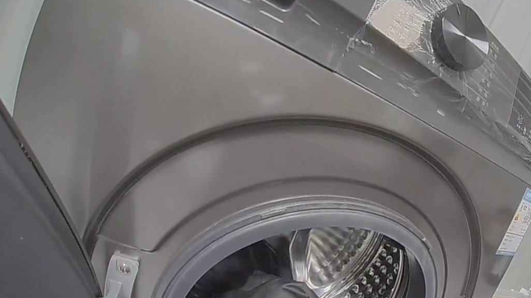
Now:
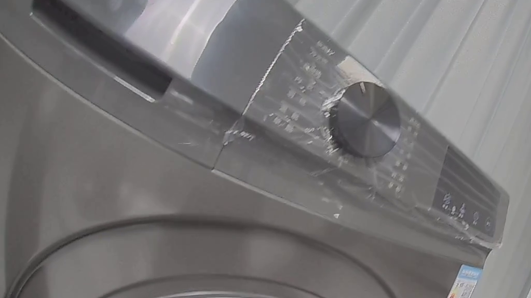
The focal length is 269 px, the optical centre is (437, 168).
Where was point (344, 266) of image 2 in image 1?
[435, 174]
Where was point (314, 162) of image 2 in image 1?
[419, 71]
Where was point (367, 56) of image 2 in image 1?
hidden
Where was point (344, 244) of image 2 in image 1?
[438, 151]
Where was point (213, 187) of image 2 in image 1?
[334, 89]
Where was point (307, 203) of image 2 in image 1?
[411, 109]
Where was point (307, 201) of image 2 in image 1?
[411, 107]
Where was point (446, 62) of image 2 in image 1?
[492, 7]
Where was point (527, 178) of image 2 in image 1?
out of view
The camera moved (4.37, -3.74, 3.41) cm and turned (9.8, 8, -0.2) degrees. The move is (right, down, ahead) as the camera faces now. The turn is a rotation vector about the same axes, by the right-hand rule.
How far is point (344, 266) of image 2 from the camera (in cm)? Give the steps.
Same point in image 1: (435, 174)
Lens distortion: too large to triangulate
Estimated depth ≈ 22.6 cm
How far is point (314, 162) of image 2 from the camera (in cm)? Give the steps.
Same point in image 1: (419, 71)
Lens distortion: too large to triangulate
Estimated depth ≈ 18.2 cm
